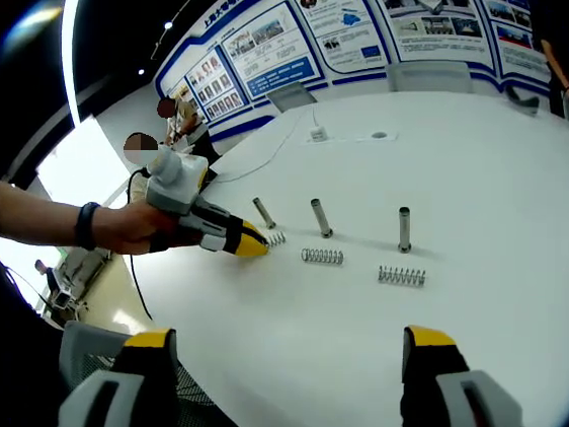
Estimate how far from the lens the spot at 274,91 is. About 1.48 m.
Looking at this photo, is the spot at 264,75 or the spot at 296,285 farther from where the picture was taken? The spot at 264,75.
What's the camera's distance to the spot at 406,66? About 0.69 m.
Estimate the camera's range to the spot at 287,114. About 1.11 m.
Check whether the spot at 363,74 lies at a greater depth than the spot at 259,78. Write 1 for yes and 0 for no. 0
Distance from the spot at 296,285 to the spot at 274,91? About 1.62 m.
